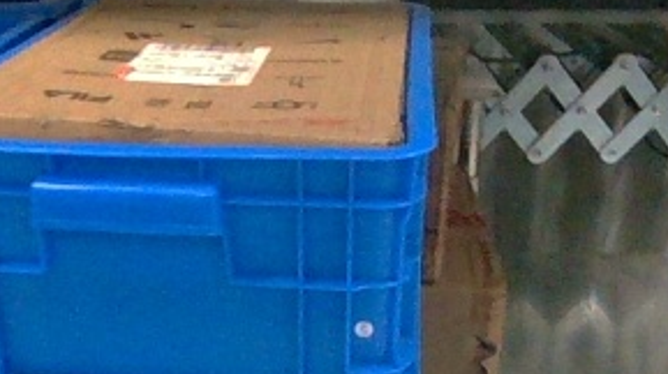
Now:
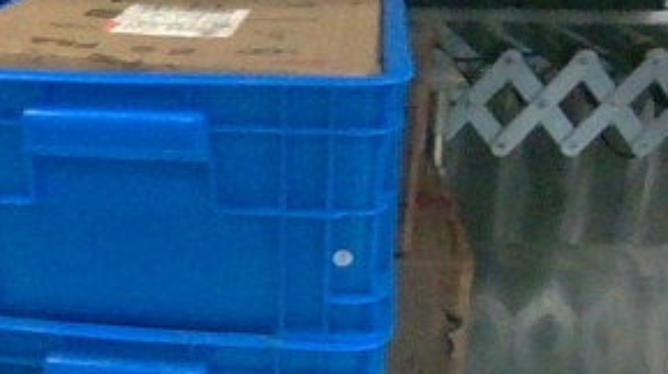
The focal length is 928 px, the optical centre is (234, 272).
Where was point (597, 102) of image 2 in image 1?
[638, 107]
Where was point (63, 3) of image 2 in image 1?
[79, 43]
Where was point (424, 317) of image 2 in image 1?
[456, 344]
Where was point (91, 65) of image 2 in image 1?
[101, 133]
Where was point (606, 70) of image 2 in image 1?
[648, 73]
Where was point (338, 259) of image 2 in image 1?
[359, 331]
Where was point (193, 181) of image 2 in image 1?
[207, 251]
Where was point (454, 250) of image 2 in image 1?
[487, 275]
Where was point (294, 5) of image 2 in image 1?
[317, 40]
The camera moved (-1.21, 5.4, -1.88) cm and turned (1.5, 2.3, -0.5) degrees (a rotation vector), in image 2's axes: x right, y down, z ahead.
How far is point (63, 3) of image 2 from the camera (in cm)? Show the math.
Match in image 1: (79, 43)
Lens distortion: small
With the camera's turn undone = (79, 43) rotated by (-1.5, -2.3, 0.5) degrees = (43, 66)
Disparity in y = 66 - 3 = 63 px
Pixels from centre = 66 - 272 = -206 px
Depth = (focal length * move down - pixels from centre * move ahead) / disparity = (928 * 5.4 - (-206) * (-1.88)) / 63 = (5011.2 - 387.28) / 63 = 4623.92 / 63 = 73.4 cm
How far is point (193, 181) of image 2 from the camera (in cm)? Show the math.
Match in image 1: (207, 251)
Lens distortion: small
With the camera's turn undone = (207, 251) rotated by (-1.5, -2.3, 0.5) degrees = (170, 275)
Disparity in y = 275 - 181 = 94 px
Pixels from centre = 275 - 272 = 3 px
Depth = (focal length * move down - pixels from centre * move ahead) / disparity = (928 * 5.4 - 3 * (-1.88)) / 94 = (5011.2 - (-5.64)) / 94 = 5016.84 / 94 = 53.4 cm
